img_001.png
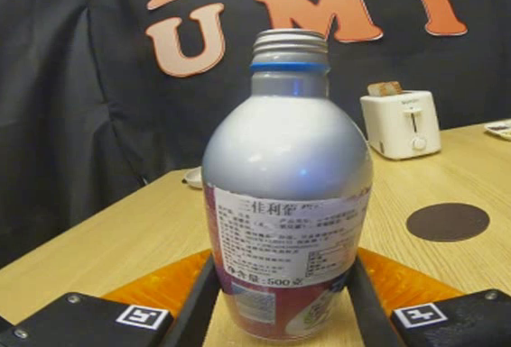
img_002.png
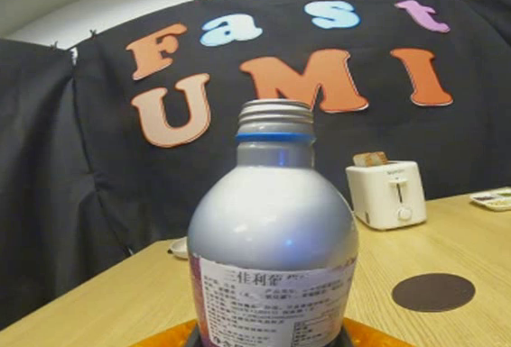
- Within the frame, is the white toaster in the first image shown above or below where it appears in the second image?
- above
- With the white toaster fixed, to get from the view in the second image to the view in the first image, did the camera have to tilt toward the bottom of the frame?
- yes
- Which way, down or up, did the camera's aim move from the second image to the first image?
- down
